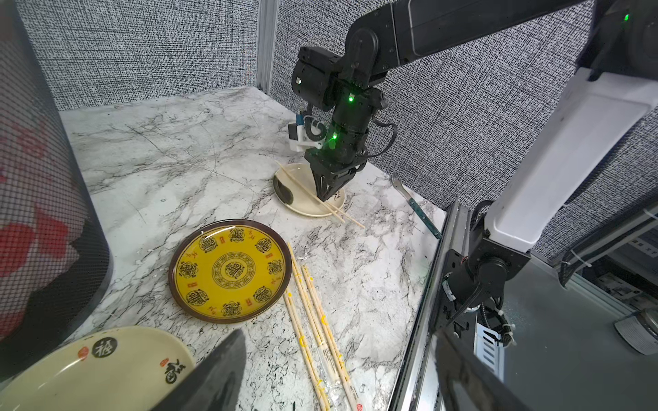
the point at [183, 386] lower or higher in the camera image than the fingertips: lower
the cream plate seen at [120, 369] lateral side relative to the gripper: left
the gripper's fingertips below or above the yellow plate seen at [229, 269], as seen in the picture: below
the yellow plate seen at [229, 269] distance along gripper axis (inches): 7.1
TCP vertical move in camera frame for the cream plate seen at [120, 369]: down
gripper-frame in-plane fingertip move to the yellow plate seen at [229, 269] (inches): 5.7 to the left, 4.7 down
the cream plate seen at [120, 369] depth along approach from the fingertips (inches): 2.6
